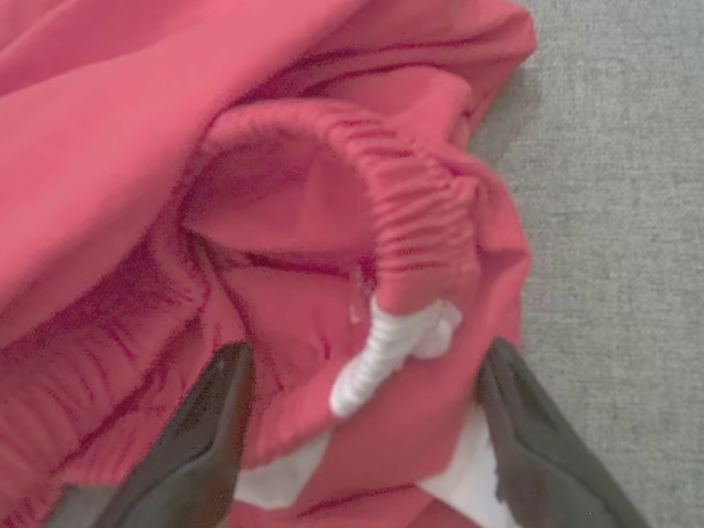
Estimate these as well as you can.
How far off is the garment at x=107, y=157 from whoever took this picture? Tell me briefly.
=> The depth of the garment at x=107, y=157 is 9.4cm.
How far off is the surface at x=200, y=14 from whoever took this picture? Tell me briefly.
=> The depth of the surface at x=200, y=14 is 13.6cm.
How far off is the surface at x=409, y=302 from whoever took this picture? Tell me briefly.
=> The depth of the surface at x=409, y=302 is 8.1cm.
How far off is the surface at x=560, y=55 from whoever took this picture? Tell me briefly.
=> The depth of the surface at x=560, y=55 is 15.7cm.
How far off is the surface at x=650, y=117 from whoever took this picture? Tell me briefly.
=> The depth of the surface at x=650, y=117 is 14.2cm.
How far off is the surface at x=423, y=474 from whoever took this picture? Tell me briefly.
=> The depth of the surface at x=423, y=474 is 9.7cm.
